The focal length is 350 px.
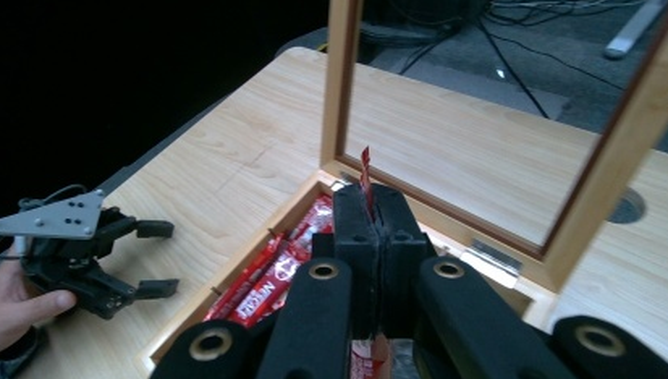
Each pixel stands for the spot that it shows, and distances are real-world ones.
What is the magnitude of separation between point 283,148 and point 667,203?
426mm

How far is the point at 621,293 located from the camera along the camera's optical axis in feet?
0.97

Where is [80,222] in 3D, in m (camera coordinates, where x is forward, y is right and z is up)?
(0.323, -0.234, -0.031)

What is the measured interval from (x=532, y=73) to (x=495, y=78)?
14.0 centimetres

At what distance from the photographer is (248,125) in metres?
0.54

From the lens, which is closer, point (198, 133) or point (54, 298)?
point (54, 298)

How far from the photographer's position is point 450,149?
1.398 feet

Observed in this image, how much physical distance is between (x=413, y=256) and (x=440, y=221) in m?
0.21

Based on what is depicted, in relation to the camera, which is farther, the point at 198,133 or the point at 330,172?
the point at 198,133

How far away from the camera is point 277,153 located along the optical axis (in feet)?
1.61

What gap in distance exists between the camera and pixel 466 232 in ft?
0.88

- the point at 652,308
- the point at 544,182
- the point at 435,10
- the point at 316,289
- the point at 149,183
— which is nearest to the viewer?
the point at 316,289

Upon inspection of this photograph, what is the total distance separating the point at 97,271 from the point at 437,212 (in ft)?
1.08

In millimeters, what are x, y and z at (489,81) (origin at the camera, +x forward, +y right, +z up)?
(1413, 629, 436)

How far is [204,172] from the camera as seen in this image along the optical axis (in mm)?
499

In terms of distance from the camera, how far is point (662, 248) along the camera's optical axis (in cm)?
30.9

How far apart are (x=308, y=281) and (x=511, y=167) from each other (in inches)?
15.17

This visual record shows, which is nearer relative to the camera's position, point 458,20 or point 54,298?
point 54,298

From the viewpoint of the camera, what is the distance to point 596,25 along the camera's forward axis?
147.4 cm

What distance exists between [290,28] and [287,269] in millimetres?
1383

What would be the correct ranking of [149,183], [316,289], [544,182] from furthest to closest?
[149,183]
[544,182]
[316,289]

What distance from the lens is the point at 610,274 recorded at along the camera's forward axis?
30.5 cm

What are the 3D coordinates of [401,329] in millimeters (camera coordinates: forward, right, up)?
(84, 16, -33)
